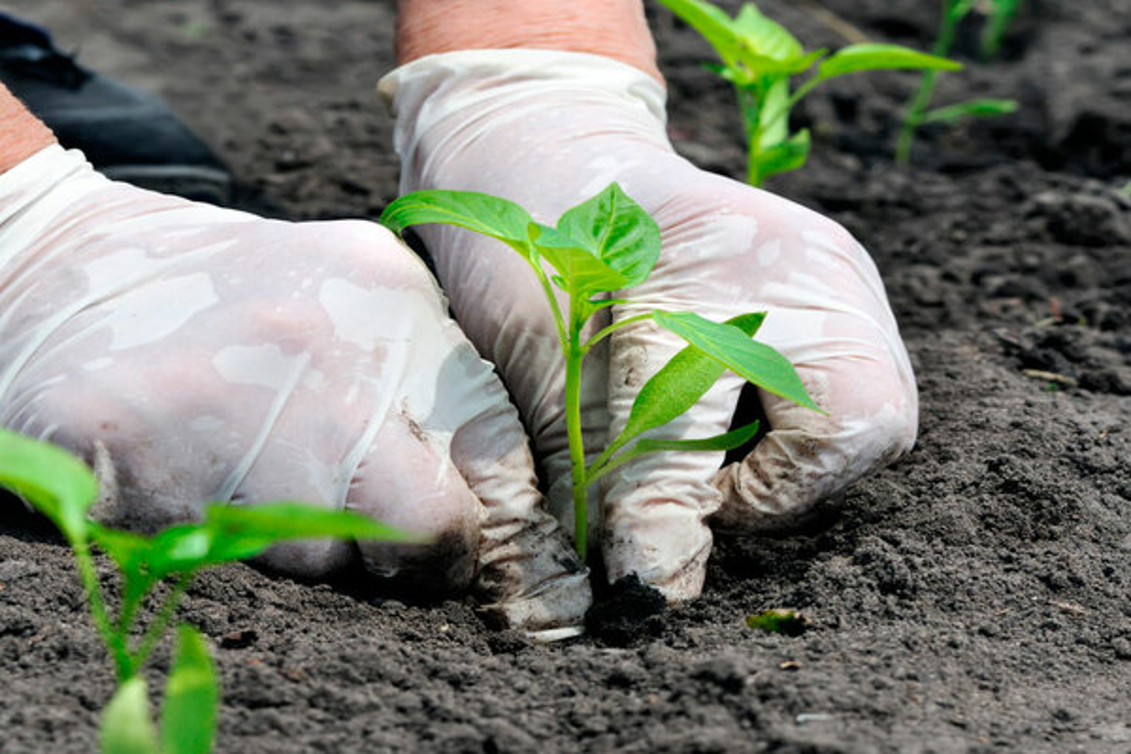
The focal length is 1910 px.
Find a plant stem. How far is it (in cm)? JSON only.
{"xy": [575, 443], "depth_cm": 51.9}
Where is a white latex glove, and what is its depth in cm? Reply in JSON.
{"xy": [698, 268], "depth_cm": 56.1}
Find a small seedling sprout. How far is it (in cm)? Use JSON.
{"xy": [585, 281], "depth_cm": 49.8}
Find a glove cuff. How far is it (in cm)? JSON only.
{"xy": [509, 91], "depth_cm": 64.1}
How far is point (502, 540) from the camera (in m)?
0.536
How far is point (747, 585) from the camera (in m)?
0.540
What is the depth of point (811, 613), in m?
0.516
